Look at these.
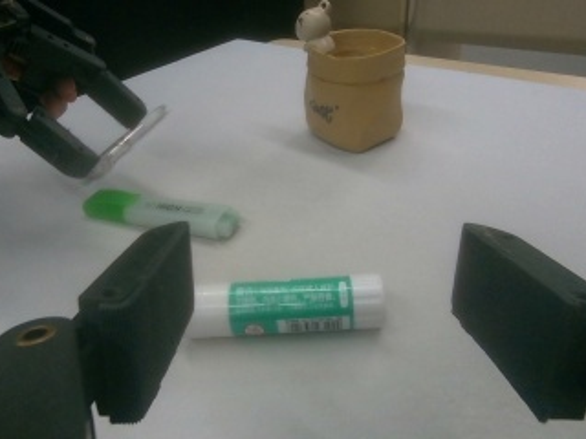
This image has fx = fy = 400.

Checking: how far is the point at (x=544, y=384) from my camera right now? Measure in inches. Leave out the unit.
2.8
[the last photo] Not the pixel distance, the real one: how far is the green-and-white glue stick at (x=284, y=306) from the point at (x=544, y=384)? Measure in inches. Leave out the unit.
4.8
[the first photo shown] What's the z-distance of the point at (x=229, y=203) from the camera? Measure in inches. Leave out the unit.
11.4
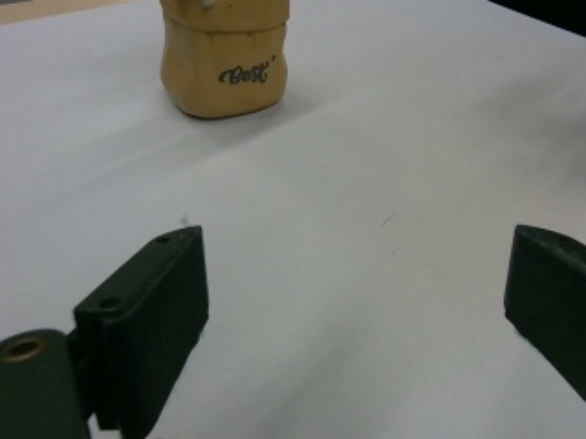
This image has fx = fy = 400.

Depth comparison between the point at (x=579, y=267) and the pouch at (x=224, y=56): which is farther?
pouch at (x=224, y=56)
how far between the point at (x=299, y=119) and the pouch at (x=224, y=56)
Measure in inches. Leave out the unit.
2.7
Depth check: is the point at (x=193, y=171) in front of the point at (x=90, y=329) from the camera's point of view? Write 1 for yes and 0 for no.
0
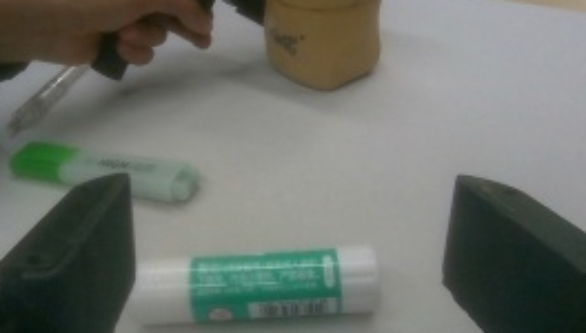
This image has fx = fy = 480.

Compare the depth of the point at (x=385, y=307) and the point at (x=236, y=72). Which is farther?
point at (x=236, y=72)
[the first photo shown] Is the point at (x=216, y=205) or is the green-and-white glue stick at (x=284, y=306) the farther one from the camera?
point at (x=216, y=205)
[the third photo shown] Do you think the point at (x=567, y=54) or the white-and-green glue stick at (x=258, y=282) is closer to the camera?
white-and-green glue stick at (x=258, y=282)
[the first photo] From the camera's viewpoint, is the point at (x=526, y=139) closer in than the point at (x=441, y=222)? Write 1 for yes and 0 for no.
0
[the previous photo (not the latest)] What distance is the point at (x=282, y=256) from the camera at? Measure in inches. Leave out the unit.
7.7
